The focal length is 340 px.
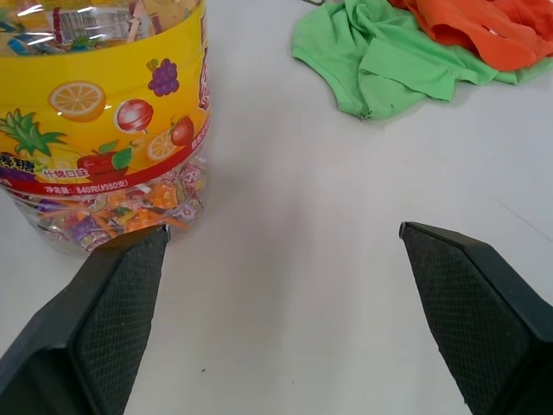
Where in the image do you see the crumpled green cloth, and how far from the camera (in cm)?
[380,60], 42.1 cm

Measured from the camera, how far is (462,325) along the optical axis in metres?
0.071

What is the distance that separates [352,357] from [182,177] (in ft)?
0.518

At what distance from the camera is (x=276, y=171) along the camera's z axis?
313 millimetres

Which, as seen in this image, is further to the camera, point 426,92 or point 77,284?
point 426,92

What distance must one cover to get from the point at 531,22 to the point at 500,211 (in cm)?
41.9

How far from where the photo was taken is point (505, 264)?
7.0 cm

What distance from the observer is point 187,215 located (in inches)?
9.93

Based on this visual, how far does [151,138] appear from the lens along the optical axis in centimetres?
17.5

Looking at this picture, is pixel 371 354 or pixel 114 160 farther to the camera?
pixel 371 354

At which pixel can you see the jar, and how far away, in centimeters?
(104, 113), 15.0 centimeters

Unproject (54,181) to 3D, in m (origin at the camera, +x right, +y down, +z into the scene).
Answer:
(-0.102, -0.013, 0.161)

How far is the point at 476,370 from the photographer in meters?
0.067

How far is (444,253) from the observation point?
0.261 feet

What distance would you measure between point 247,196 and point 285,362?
137 millimetres

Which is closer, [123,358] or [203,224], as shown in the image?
[123,358]

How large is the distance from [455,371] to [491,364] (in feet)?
0.041

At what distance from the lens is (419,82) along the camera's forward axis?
0.418 meters

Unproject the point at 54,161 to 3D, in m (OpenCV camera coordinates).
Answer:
(-0.097, -0.021, 0.152)
